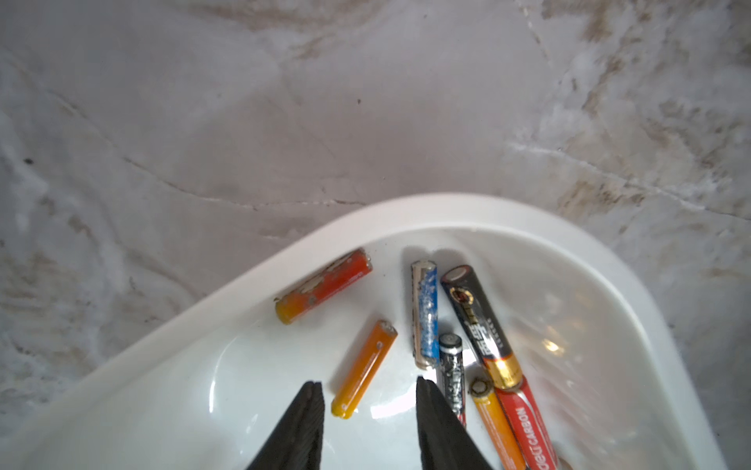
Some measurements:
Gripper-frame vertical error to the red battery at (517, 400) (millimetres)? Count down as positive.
18

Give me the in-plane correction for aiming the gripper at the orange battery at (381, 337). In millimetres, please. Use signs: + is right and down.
[5, -1]

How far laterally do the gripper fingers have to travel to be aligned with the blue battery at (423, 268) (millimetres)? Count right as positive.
22

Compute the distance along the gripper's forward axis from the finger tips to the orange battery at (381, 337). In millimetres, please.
25

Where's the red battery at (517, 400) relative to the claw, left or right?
right

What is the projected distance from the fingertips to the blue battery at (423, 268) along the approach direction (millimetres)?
32

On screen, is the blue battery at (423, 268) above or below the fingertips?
above

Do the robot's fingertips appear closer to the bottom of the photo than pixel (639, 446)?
no

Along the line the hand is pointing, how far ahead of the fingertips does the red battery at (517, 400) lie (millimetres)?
10

